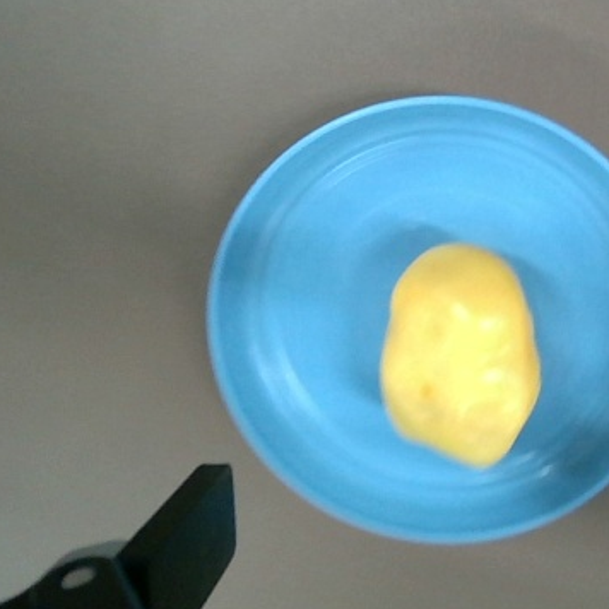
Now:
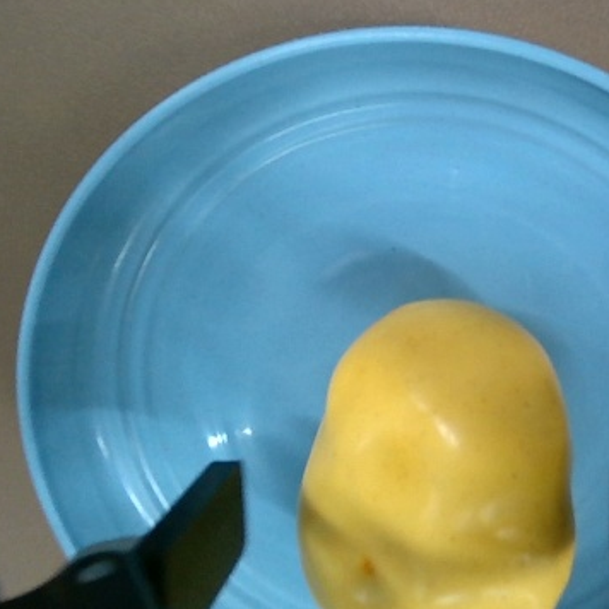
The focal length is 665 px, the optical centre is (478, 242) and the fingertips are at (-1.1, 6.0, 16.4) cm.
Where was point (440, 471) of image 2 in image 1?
[459, 329]
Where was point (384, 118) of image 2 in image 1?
[406, 147]
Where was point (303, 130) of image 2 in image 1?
[358, 160]
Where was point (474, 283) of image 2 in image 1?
[467, 237]
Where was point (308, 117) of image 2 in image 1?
[360, 152]
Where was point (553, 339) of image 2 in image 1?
[518, 263]
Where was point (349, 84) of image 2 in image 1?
[383, 131]
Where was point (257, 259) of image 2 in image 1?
[337, 237]
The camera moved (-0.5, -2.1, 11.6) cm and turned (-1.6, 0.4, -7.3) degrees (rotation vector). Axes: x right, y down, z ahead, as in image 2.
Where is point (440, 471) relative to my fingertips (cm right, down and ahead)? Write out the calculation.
Same point in image 1: (459, 329)
Lens distortion: small
With the camera's turn undone = (459, 329) rotated by (1.6, -0.4, 7.3) degrees = (445, 307)
Disparity in y = 307 - 471 = -164 px
Pixels from centre = 307 - 242 = 65 px
Depth = (focal length * move down - pixels from centre * move ahead) / disparity = (665 * (-2.1) - 65 * 11.6) / (-164) = (-1396.5 - 754) / (-164) = -2150.5 / (-164) = 13.1 cm
Right of the camera = (x - centre x) * depth / focal length = (440 - 478) * 13.1 / 665 = -0.7 cm
Down from the camera = (y - centre y) * depth / focal length = (471 - 242) * 13.1 / 665 = 4.5 cm
Offset = (right, down, depth) - fingertips = (-0.7, 4.5, 13.1) - (-1.1, 6.0, 16.4) = (0.4, -1.5, -3.3) cm
Is that point where the fingertips would close? maybe
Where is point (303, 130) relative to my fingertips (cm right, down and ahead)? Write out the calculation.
Same point in image 1: (358, 160)
Lens distortion: small
With the camera's turn undone = (358, 160) rotated by (1.6, -0.4, 7.3) degrees = (365, 126)
Disparity in x = 365 - 303 = 62 px
Pixels from centre = 365 - 478 = -113 px
Depth = (focal length * move right - pixels from centre * move ahead) / disparity = (665 * (-0.5) - (-113) * 11.6) / 62 = (-332.5 - (-1310.8)) / 62 = 978.3 / 62 = 15.8 cm
Right of the camera = (x - centre x) * depth / focal length = (303 - 478) * 15.8 / 665 = -4.2 cm
Down from the camera = (y - centre y) * depth / focal length = (130 - 242) * 15.8 / 665 = -2.7 cm
Offset = (right, down, depth) - fingertips = (-4.2, -2.7, 15.8) - (-1.1, 6.0, 16.4) = (-3.1, -8.7, -0.6) cm
Is that point where the fingertips would close? no
